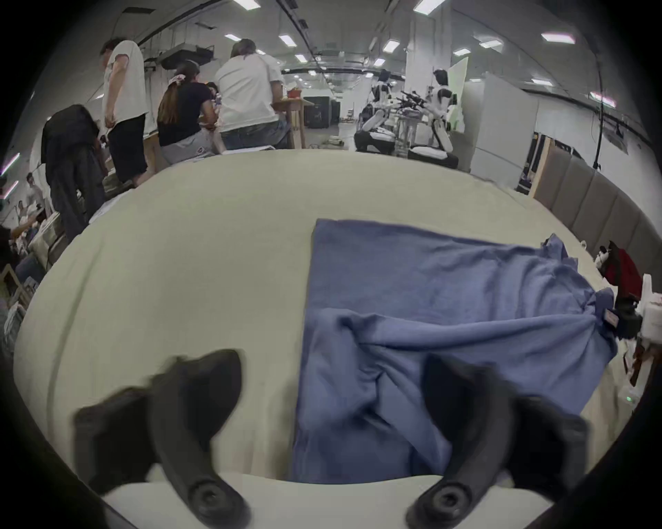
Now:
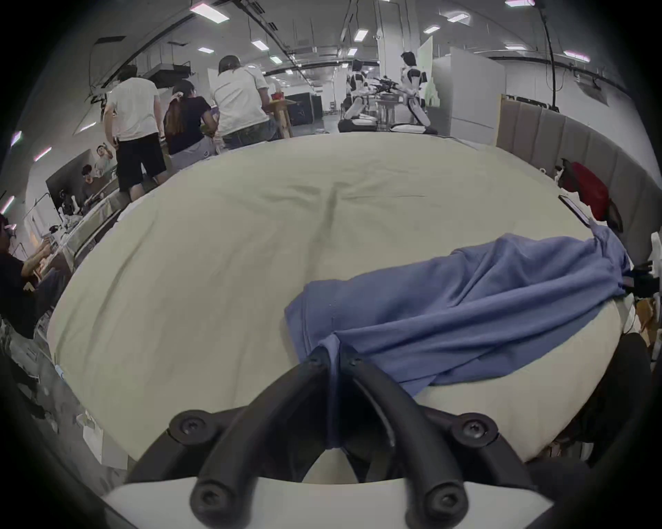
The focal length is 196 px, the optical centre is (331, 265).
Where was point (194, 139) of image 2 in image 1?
[189, 132]
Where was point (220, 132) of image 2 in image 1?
[219, 128]
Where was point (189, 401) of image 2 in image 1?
out of view
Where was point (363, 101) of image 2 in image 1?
[384, 114]
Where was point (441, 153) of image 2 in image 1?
[502, 223]
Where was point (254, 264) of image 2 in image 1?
out of view
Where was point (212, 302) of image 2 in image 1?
out of view
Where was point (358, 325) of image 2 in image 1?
out of view
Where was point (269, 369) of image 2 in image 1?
out of view
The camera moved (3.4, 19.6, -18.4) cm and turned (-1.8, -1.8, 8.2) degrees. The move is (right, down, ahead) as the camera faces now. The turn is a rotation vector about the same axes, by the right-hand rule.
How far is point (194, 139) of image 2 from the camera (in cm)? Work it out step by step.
Match in image 1: (189, 132)
Lens distortion: too large to triangulate
Estimated depth ≈ 98.8 cm
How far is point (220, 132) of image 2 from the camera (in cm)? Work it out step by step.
Match in image 1: (219, 128)
Lens distortion: too large to triangulate
Estimated depth ≈ 101.4 cm
